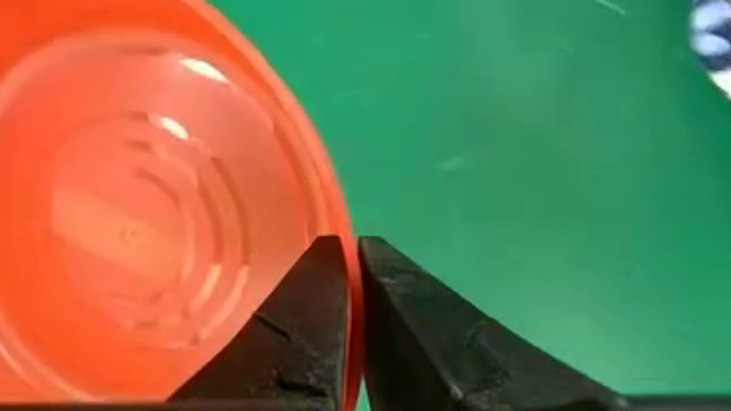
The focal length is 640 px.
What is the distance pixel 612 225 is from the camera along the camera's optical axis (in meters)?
0.235

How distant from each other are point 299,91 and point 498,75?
0.087m

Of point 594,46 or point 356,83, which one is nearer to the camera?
point 594,46

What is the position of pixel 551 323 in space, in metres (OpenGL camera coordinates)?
(0.067, -0.042, -0.242)

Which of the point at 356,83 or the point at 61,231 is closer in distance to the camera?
the point at 61,231

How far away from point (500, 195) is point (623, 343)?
6.6cm

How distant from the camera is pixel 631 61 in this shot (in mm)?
232

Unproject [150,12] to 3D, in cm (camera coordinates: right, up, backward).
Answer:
(-4.1, 3.7, -11.7)

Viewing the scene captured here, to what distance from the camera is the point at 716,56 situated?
175 mm

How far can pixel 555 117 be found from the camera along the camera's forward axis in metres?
0.242

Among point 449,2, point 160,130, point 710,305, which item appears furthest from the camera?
point 449,2

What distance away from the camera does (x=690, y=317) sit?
0.226 meters

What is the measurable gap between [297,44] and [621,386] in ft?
0.610

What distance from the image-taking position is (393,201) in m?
0.265

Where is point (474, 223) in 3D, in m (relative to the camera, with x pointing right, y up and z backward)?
(0.041, -0.006, -0.252)

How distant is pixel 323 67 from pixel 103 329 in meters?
0.167

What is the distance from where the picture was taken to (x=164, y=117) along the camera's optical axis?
0.432 ft

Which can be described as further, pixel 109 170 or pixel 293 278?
pixel 109 170

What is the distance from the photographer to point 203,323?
0.139 metres

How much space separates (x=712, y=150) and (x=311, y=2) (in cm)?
16.6

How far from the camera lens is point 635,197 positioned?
232 mm

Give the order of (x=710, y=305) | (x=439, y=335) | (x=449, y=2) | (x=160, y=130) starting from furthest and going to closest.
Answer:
(x=449, y=2)
(x=710, y=305)
(x=160, y=130)
(x=439, y=335)

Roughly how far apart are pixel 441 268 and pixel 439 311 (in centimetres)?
18.1
